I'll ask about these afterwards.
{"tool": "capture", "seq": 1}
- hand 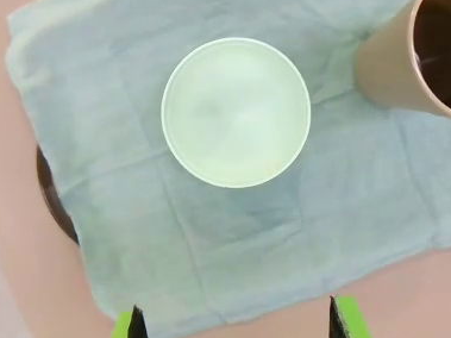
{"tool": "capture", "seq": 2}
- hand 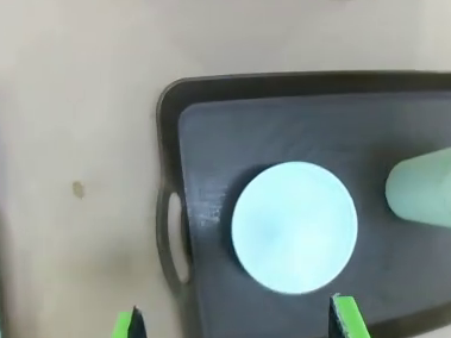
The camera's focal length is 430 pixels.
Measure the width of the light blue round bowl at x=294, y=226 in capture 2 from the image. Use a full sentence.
The light blue round bowl at x=294, y=226 in capture 2 is approximately 11.5 centimetres in width.

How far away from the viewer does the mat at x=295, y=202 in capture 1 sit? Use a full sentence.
Seen from the camera, the mat at x=295, y=202 in capture 1 lies at a depth of 38.6 centimetres.

